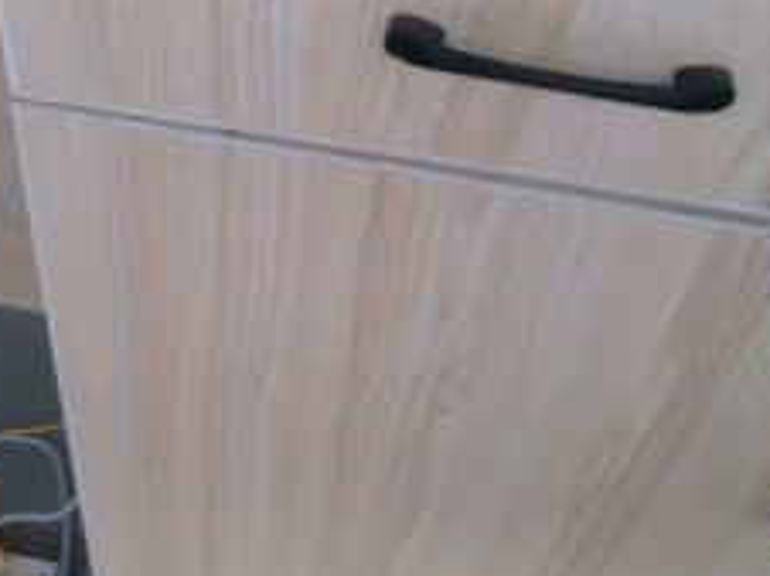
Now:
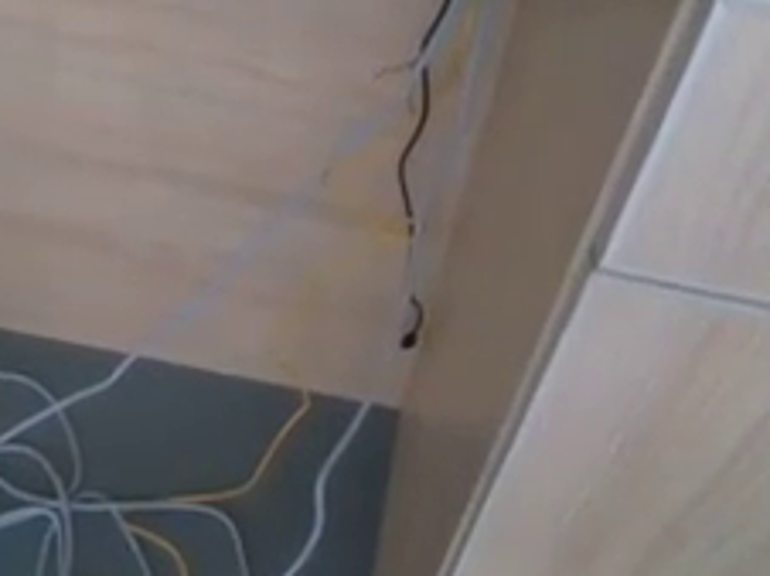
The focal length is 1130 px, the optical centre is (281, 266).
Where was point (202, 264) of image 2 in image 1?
[16, 204]
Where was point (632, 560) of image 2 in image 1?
[198, 405]
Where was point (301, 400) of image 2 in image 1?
hidden
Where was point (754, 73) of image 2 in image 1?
out of view
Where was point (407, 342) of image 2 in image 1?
hidden
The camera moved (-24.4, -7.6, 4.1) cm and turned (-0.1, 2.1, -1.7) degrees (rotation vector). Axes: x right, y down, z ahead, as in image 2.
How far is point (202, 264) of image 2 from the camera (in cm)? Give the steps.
Match in image 1: (16, 204)
Lens distortion: small
With the camera's turn undone = (16, 204) rotated by (0.1, -2.1, 1.7) degrees = (-26, 193)
Shift in x = -26 − 202 = -228 px
Pixels from centre = -26 − 281 = -307 px
Depth = (focal length × move right − pixels from centre × move ahead) / shift = (1130 × (-24.4) − (-307) × 4.1) / (-228) = (-27572 − (-1258.7)) / (-228) = -26313.3 / (-228) = 115.4 cm
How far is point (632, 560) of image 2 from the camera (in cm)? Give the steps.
Match in image 1: (198, 405)
Lens distortion: small
With the camera's turn undone = (198, 405) rotated by (0.1, -2.1, 1.7) degrees = (152, 400)
Shift in x = 152 − 632 = -480 px
Pixels from centre = 152 − 281 = -129 px
Depth = (focal length × move right − pixels from centre × move ahead) / shift = (1130 × (-24.4) − (-129) × 4.1) / (-480) = (-27572 − (-528.9)) / (-480) = -27043.1 / (-480) = 56.3 cm
